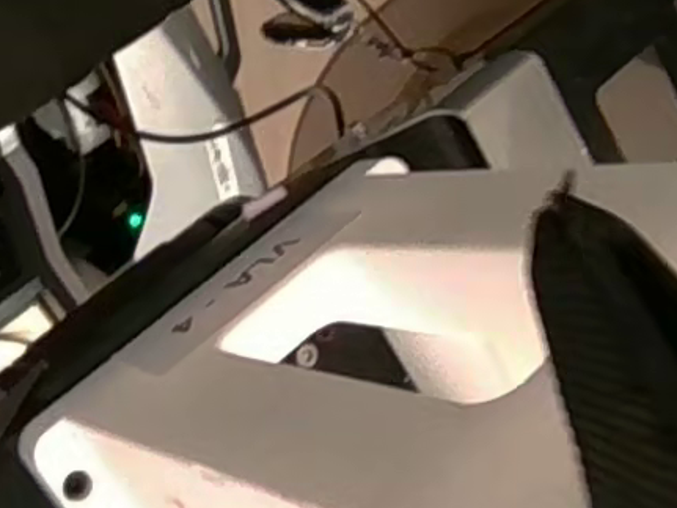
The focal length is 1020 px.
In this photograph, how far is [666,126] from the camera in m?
0.526

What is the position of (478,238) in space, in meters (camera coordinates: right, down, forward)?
(0.040, -0.005, 0.318)

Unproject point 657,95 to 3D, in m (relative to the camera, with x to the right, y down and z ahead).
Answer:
(0.148, -0.076, 0.522)

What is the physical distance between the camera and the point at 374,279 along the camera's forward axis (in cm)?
35.9

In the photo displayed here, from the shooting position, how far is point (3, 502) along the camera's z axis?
346 mm

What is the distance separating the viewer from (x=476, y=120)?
456 mm

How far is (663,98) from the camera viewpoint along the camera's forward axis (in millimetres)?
525

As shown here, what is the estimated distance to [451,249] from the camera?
0.324m

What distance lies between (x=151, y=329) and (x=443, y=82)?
0.189 metres

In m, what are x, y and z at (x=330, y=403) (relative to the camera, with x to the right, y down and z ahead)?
(-0.004, 0.040, 0.284)

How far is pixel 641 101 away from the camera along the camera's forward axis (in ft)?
1.693

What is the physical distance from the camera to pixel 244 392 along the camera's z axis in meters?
0.309

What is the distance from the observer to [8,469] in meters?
0.350
